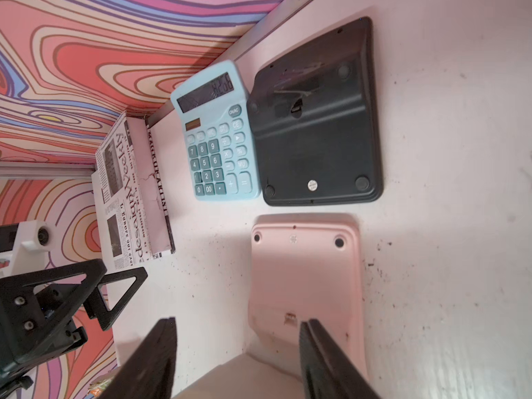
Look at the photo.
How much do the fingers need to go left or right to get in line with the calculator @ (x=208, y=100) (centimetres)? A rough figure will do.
4 to the left

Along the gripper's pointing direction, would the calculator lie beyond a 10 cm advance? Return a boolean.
True

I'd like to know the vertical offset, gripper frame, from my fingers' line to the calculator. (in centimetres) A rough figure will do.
6 up

